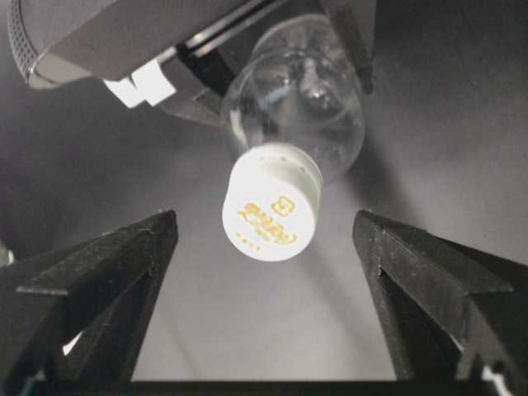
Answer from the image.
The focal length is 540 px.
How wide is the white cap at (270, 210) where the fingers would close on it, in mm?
31 mm
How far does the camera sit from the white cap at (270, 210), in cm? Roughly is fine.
17 cm
